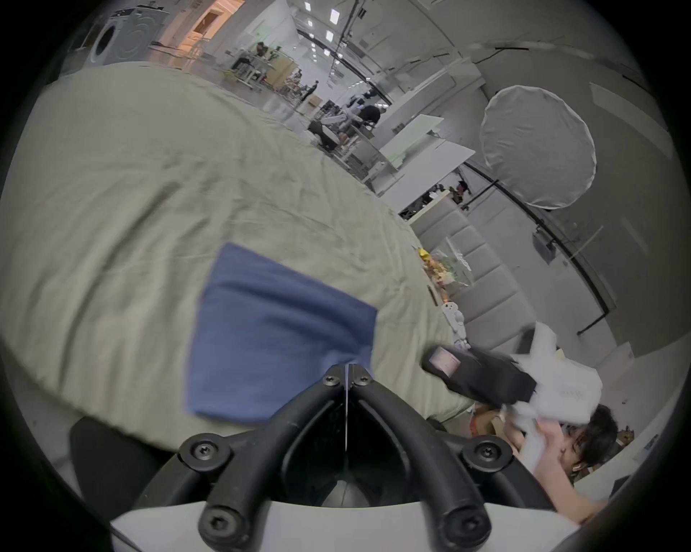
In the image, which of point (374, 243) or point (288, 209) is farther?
point (374, 243)

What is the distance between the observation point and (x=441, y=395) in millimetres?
394

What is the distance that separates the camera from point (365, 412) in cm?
7.2

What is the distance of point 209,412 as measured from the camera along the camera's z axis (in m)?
0.110

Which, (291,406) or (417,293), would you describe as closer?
(291,406)

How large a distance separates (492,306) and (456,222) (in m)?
0.548

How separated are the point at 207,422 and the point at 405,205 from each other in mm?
3192

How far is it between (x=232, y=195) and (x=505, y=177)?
162.4cm

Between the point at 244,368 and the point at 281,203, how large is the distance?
1.031 feet

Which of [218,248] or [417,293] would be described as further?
[417,293]

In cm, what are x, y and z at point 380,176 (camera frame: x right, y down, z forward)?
(75.9, -220.3, 409.9)

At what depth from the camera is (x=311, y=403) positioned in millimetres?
71

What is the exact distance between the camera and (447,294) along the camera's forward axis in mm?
941

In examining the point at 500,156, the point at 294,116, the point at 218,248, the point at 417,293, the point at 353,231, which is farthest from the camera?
the point at 294,116

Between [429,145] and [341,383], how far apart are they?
4.310 meters

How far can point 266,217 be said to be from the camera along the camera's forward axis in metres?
0.310

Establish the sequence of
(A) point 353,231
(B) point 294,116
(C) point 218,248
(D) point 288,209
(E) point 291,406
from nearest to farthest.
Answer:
1. (E) point 291,406
2. (C) point 218,248
3. (D) point 288,209
4. (A) point 353,231
5. (B) point 294,116

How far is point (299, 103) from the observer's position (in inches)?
184.98

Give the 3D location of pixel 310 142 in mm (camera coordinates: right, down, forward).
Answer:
(-529, -2030, 2647)

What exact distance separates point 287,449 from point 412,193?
3.310 m

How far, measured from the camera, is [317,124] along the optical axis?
3.138 m

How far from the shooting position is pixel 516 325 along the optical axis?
2.163 ft

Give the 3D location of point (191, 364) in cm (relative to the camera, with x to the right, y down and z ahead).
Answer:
(-12.2, 6.9, 12.2)
